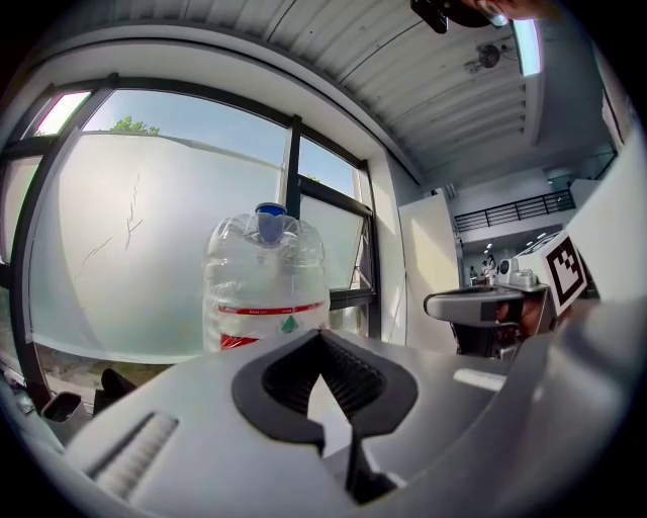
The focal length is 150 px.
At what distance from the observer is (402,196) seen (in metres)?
1.48

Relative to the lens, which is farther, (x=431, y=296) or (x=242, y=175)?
(x=242, y=175)

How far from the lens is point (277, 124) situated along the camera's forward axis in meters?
1.02

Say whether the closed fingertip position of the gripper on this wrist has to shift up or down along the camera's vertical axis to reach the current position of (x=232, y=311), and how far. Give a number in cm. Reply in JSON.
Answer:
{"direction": "down", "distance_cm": 2.3}

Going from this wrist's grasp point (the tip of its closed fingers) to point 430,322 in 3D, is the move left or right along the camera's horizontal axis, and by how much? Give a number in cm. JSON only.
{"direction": "right", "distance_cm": 81.9}

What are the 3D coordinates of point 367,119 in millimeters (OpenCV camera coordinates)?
(446, -1351, 1165)

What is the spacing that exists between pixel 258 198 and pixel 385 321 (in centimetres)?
142.2

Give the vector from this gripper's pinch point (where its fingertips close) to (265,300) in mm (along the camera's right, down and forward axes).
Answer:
(-87, 7, 90)

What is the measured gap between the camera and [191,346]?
54.9cm

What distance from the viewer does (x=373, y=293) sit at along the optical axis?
4.458ft

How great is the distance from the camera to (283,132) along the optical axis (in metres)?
1.05

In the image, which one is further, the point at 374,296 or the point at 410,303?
the point at 374,296

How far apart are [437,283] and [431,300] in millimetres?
1121

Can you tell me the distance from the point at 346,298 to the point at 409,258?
633mm

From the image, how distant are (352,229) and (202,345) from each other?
138.1 centimetres

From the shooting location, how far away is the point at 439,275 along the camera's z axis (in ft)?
3.18

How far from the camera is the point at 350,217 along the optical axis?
1388 millimetres

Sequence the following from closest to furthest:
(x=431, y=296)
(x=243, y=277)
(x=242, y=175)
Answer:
(x=431, y=296) < (x=243, y=277) < (x=242, y=175)

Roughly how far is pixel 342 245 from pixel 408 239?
579mm

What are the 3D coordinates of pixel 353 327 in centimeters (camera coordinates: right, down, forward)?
(31.3, 70.0, 142.9)

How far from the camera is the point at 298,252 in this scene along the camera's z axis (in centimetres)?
24.2

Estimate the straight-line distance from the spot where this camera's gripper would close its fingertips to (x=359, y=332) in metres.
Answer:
1.59

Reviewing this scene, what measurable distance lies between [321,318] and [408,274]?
1.16 meters

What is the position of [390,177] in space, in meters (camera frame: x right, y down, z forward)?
(0.693, -0.807, 1.363)

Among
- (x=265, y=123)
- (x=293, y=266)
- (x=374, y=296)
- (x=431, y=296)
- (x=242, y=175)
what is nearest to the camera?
(x=431, y=296)

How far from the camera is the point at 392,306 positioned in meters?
1.25

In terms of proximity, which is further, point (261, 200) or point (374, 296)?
point (374, 296)
